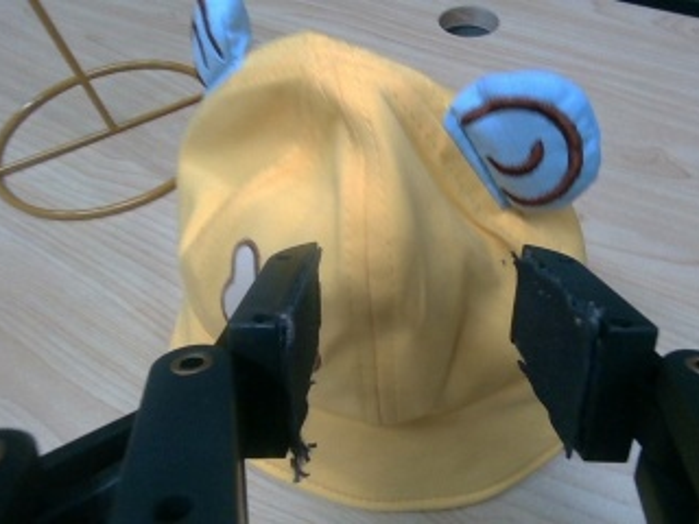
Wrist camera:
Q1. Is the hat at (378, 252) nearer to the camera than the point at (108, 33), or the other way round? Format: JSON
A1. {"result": "hat at (378, 252)"}

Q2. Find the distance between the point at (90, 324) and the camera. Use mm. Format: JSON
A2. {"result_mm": 249}

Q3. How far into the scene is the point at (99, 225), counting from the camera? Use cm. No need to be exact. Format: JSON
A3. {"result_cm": 29}

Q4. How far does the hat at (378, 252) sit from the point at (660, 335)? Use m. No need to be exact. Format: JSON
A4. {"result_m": 0.18}

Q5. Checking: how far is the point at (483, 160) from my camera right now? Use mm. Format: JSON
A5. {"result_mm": 132}

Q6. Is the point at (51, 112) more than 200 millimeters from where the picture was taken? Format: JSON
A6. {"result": true}

